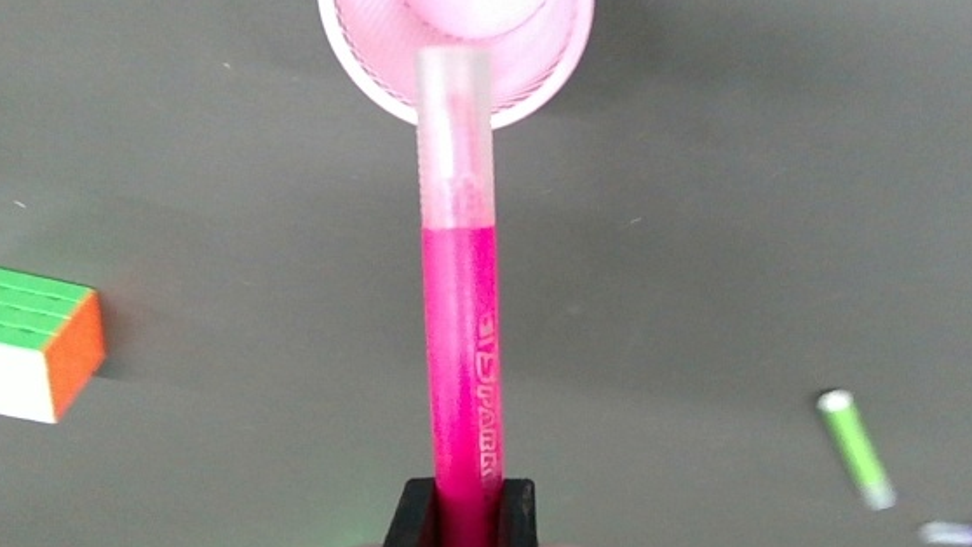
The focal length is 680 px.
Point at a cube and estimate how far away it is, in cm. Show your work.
Pixel: (27, 342)
Edges: (12, 415), (38, 276)
Size in the image = sqrt((38 - 12)^2 + (415 - 276)^2) = 141 px
True size ≈ 8.3 cm
Distance = focal length * true size / size in the image = 680 * 8.3 / 141 = 40.0 cm
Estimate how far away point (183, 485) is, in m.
0.528
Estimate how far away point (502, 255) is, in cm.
39.4
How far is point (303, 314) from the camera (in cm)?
42.3
